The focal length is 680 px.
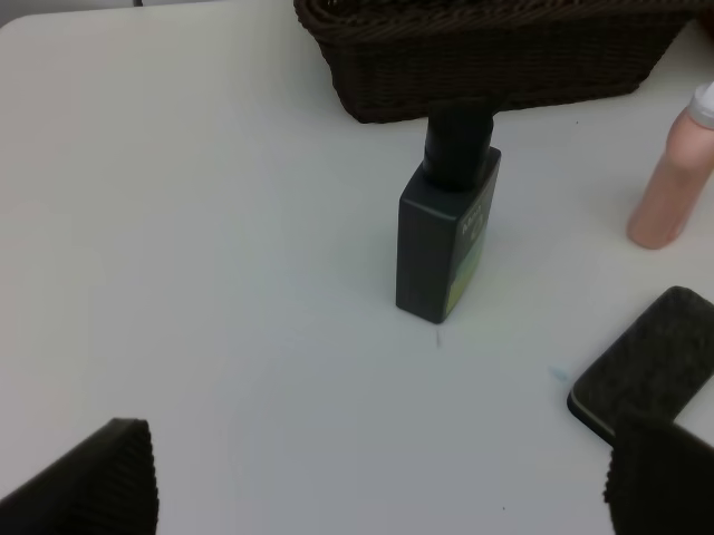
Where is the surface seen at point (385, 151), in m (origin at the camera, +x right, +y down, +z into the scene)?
(0.022, -0.088, 0.520)

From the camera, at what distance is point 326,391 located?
1.315ft

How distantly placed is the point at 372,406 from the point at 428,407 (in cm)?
3.3

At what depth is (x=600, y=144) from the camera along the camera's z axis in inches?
20.54

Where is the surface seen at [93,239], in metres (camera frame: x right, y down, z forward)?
(-0.182, -0.018, 0.473)

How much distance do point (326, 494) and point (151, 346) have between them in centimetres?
14.4

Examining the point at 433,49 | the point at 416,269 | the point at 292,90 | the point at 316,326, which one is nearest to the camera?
the point at 416,269

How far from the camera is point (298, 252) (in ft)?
1.521

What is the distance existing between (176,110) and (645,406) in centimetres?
40.3

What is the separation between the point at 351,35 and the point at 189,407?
256mm

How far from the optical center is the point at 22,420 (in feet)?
1.289

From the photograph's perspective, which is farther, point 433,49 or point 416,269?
point 433,49

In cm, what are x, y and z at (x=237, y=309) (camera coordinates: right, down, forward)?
(-7.7, 2.8, 43.7)

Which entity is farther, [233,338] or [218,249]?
[218,249]

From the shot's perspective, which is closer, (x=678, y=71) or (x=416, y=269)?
(x=416, y=269)

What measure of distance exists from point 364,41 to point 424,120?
0.353ft

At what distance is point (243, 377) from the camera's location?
0.408m

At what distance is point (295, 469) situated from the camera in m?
0.374

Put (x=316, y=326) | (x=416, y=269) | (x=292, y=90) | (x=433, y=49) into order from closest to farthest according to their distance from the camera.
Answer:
(x=416, y=269), (x=316, y=326), (x=433, y=49), (x=292, y=90)

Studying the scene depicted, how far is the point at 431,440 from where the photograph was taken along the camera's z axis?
15.04 inches

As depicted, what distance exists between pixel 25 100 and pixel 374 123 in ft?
0.937

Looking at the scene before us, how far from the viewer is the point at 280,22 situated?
61.6 cm

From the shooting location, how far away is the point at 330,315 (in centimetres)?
43.2
